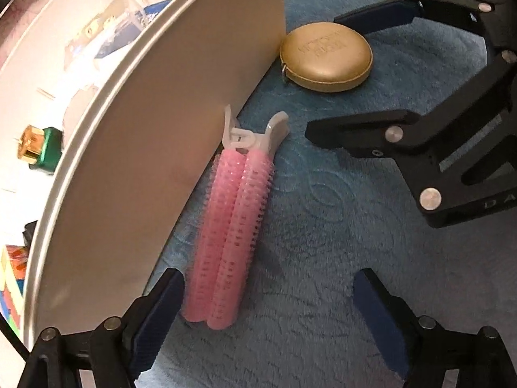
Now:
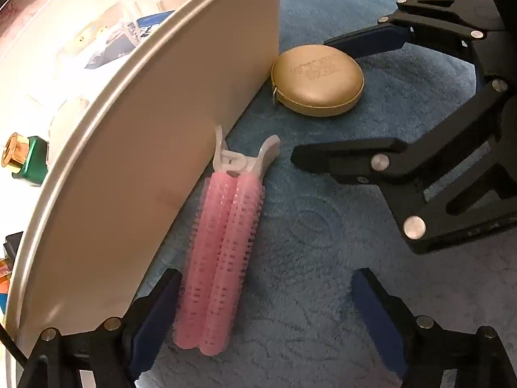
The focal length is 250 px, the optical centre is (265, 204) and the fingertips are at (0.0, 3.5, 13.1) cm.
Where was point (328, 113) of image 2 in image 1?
[338, 89]
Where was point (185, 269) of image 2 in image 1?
[196, 244]
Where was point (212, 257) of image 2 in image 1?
[220, 231]
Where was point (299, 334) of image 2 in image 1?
[311, 309]
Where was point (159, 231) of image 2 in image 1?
[174, 209]
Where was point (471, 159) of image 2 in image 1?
[484, 131]
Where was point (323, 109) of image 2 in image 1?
[332, 85]
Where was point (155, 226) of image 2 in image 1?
[170, 203]
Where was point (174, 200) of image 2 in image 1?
[188, 178]
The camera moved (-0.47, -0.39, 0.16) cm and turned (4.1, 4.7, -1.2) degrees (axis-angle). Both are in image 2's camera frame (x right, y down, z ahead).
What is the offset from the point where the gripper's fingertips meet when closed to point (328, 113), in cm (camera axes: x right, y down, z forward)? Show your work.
Same point in image 1: (338, 89)
Lens distortion: too large to triangulate
Depth by eye ≈ 13.8 cm
Right of the camera ≈ 3.7 cm
Down from the camera ≈ -5.4 cm
Offset = (right, down, depth) - fingertips = (3.7, -5.4, 13.8) - (0.0, 3.5, 13.1) = (3.7, -8.9, 0.7) cm
Would the fingertips close on that exact spot? no
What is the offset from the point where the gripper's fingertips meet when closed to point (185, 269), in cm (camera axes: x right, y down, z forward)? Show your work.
Same point in image 1: (196, 244)
Lens distortion: too large to triangulate
Depth by eye ≈ 11.5 cm
Right of the camera ≈ -3.9 cm
Down from the camera ≈ 3.2 cm
Offset = (right, down, depth) - fingertips = (-3.9, 3.2, 11.5) - (0.0, 3.5, 13.1) = (-3.9, -0.3, -1.6) cm
Would the fingertips close on that exact spot? maybe
